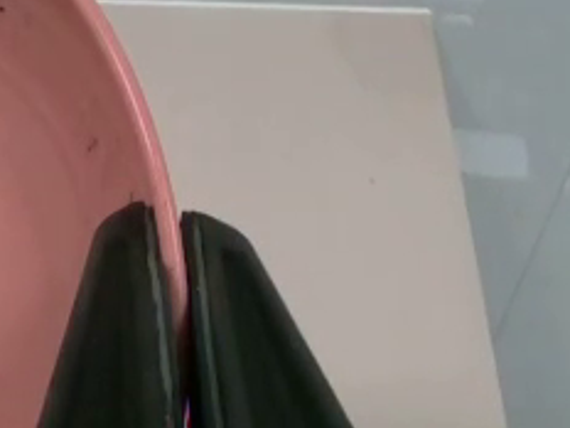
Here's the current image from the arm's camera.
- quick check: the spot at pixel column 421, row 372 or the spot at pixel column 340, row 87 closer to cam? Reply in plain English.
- The nearer one is the spot at pixel column 421, row 372.
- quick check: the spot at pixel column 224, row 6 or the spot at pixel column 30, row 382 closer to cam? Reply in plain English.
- The nearer one is the spot at pixel column 30, row 382.
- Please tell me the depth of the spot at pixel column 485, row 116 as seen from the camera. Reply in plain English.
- The camera is 73.5 centimeters from the spot at pixel column 485, row 116.
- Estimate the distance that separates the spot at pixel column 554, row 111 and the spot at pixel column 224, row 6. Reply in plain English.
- They're about 29.0 centimeters apart.
